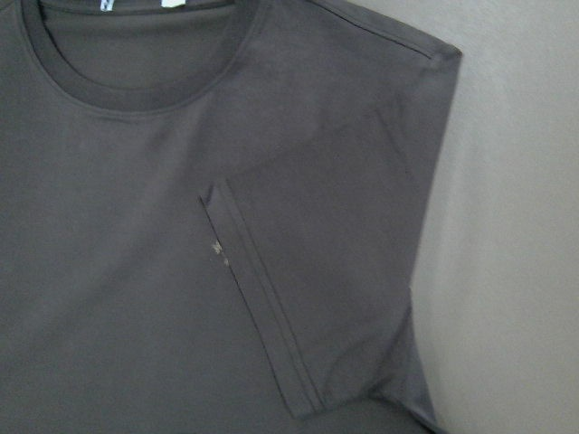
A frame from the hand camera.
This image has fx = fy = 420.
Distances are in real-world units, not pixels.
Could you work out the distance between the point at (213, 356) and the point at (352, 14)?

approximately 25.7 centimetres

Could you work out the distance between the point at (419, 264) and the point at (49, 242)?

approximately 27.0 centimetres

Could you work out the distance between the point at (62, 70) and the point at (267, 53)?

approximately 16.0 centimetres

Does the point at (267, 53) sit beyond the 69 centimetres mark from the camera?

no

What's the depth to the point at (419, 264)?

approximately 27.7 centimetres

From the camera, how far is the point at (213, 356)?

approximately 29.4 centimetres

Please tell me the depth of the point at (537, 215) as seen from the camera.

approximately 26.8 centimetres

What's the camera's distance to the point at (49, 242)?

approximately 31.5 centimetres

